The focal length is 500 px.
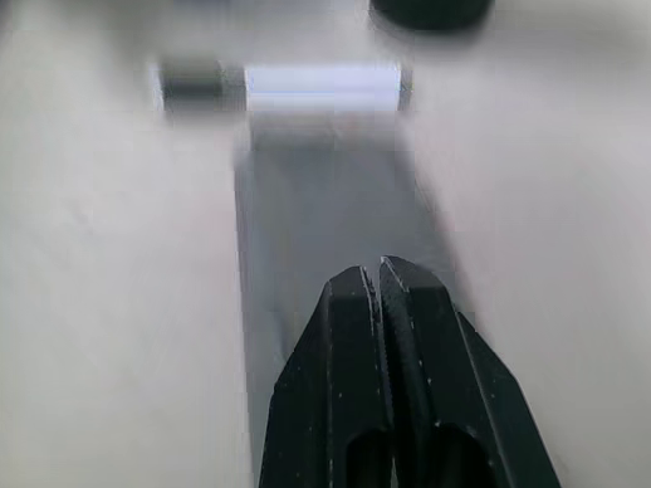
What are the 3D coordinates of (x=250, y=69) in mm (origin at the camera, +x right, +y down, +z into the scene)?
(-36, -84, 243)

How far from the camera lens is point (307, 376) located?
0.219ft

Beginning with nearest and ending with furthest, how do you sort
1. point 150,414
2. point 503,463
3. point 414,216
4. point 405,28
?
point 503,463, point 150,414, point 414,216, point 405,28

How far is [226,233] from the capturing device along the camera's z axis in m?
0.180

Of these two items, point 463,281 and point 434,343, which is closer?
point 434,343

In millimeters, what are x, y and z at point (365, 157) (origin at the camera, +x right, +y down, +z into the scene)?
(17, -36, 209)

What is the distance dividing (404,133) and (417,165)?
2.0cm

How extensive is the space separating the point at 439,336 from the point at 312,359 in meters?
0.018

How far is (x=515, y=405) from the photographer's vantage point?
6.2 cm

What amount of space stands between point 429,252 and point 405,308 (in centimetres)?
10.6

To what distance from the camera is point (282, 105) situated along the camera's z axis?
0.228 m

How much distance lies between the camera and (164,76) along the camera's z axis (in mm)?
237

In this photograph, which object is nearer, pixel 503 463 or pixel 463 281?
pixel 503 463

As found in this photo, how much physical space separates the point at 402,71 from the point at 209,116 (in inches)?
3.88

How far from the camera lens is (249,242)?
17.8 cm

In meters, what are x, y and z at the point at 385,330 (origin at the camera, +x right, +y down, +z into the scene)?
(0.009, 0.013, 0.079)

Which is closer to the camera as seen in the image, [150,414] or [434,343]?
[434,343]

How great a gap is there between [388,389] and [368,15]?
0.850ft

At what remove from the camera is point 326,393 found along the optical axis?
0.063m

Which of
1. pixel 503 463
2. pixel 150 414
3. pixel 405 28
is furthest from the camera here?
pixel 405 28

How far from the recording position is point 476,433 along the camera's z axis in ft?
0.189

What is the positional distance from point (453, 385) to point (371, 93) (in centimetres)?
19.6

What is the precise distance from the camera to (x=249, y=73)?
0.790 feet
